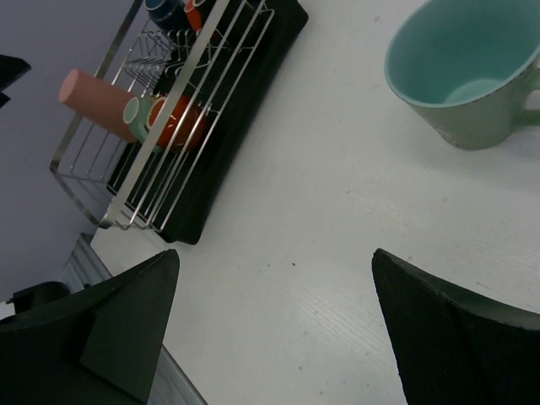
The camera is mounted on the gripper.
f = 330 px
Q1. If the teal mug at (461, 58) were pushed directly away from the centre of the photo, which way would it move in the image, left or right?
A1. right

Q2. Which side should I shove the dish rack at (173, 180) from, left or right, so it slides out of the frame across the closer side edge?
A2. right

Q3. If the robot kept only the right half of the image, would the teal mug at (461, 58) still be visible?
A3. yes

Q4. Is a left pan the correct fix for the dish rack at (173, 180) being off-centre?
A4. yes

